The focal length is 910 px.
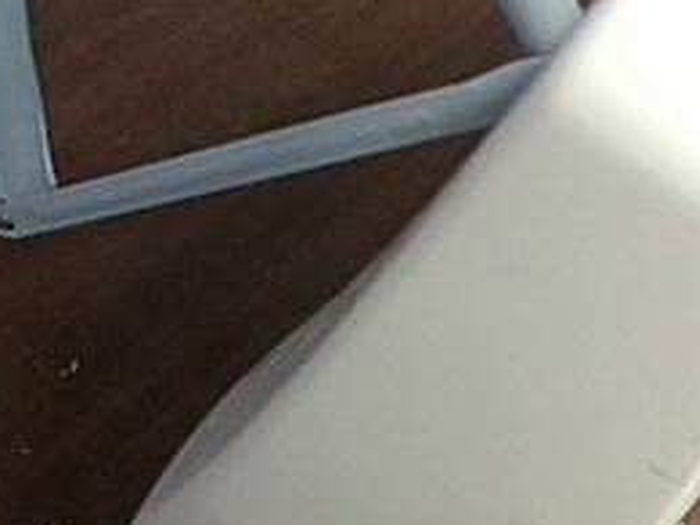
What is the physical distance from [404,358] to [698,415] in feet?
0.083

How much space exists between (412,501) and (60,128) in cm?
24.5

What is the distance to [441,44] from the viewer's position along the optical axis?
35.2 centimetres

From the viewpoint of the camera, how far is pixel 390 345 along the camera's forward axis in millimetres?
78

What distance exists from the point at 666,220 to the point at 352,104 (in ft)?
0.890

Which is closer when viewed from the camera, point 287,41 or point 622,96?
point 622,96

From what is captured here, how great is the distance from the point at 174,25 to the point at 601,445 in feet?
0.965

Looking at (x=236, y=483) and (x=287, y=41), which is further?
(x=287, y=41)

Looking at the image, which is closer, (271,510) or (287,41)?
(271,510)

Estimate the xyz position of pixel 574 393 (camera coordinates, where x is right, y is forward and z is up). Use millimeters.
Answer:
(18, 71, -11)

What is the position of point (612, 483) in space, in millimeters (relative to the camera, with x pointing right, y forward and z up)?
(22, 74, -19)

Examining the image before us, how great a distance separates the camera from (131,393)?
250 mm

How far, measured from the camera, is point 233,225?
28.7 centimetres

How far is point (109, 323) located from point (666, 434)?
0.703ft

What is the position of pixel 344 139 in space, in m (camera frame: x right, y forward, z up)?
(-0.001, 0.181, 0.025)

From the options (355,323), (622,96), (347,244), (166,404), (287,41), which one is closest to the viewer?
(622,96)

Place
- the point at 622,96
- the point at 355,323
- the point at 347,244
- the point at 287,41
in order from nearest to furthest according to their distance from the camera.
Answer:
the point at 622,96 → the point at 355,323 → the point at 347,244 → the point at 287,41

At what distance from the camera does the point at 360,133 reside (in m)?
0.179

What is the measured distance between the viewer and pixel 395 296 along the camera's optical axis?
0.075 m

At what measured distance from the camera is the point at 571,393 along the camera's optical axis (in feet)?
0.234

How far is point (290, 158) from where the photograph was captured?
187 mm

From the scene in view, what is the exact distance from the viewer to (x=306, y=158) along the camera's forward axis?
0.611 ft
